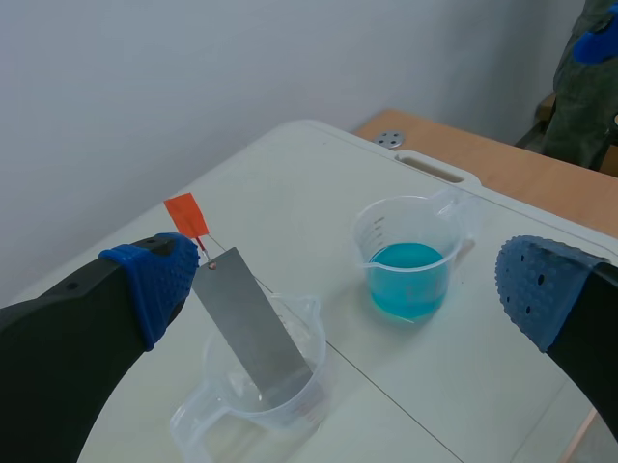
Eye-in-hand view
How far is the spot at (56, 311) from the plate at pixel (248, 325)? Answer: approx. 233mm
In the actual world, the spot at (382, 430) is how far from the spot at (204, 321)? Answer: approx. 212mm
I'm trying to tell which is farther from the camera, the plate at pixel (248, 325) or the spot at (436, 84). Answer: the spot at (436, 84)
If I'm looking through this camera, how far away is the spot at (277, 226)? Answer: approx. 485mm
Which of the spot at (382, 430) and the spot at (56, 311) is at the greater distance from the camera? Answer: the spot at (382, 430)
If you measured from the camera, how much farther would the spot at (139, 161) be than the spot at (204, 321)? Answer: approx. 263mm
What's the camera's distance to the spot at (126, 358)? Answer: approx. 87mm
